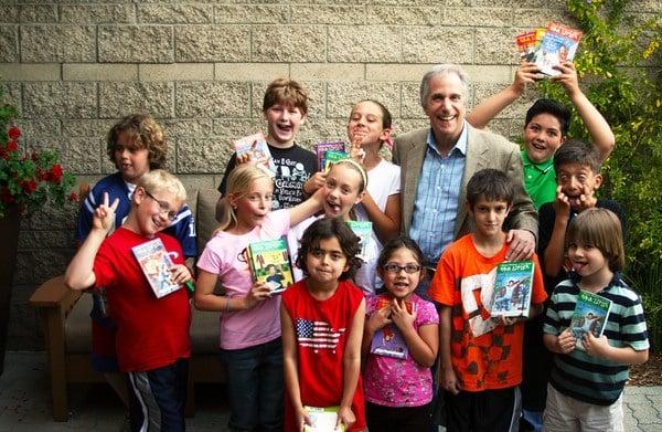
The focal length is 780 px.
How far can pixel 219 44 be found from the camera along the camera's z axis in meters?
5.71

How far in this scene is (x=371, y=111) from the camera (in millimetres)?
4125

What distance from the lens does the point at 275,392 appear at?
369 centimetres

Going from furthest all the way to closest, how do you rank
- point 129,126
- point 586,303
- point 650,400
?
point 650,400 → point 129,126 → point 586,303

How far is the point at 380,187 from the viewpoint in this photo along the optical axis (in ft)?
13.1

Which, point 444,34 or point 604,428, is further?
point 444,34

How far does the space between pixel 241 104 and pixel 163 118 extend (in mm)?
582

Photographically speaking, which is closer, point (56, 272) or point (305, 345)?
point (305, 345)

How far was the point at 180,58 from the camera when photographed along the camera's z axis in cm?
571

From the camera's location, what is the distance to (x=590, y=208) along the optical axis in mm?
3494

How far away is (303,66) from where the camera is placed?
19.1 ft

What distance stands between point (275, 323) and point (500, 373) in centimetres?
107

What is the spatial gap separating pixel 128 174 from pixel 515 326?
2046 millimetres

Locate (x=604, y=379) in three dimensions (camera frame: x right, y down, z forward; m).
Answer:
(1.19, 0.71, 3.38)

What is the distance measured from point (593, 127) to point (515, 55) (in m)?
2.16

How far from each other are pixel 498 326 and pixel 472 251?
359mm

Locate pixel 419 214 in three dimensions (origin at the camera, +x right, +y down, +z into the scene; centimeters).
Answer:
(44, -1, 384)

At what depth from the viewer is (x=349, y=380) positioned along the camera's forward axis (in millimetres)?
3387

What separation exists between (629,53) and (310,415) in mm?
4036

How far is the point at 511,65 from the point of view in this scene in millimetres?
5957

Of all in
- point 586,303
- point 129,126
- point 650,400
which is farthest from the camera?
point 650,400

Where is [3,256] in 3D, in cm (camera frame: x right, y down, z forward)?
(-215, 27, 509)
